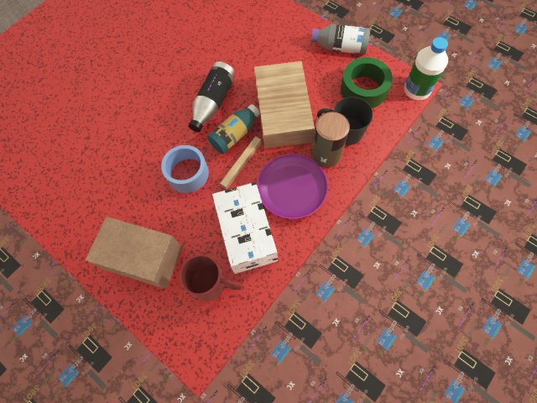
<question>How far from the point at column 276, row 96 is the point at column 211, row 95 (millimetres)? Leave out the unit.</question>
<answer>148</answer>
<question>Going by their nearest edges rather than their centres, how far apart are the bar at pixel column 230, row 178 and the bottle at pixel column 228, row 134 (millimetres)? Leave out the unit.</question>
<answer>20</answer>
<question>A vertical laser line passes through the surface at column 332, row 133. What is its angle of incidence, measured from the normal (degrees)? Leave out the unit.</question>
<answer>1</answer>
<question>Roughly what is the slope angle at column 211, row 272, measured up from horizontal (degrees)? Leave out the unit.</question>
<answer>1</answer>
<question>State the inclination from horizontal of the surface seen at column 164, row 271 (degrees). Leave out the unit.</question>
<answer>90</answer>
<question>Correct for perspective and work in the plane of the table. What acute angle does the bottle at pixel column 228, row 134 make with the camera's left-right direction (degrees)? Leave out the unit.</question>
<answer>46</answer>
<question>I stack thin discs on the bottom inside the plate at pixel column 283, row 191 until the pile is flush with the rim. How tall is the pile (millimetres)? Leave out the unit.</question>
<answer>16</answer>
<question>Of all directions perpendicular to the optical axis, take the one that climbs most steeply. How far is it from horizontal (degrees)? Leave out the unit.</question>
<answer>22</answer>
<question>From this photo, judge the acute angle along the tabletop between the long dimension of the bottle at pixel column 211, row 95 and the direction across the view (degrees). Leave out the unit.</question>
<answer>69</answer>
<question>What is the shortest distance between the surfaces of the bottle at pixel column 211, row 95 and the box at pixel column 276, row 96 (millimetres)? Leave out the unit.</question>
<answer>47</answer>
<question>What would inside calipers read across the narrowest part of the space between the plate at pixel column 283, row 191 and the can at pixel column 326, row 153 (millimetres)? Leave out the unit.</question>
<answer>6</answer>
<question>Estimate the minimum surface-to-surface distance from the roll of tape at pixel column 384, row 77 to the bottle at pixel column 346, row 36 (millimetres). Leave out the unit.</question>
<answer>35</answer>
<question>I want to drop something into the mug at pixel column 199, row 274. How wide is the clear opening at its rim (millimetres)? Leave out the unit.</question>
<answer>67</answer>
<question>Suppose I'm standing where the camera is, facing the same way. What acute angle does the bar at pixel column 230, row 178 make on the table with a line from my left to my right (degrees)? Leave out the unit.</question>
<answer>57</answer>
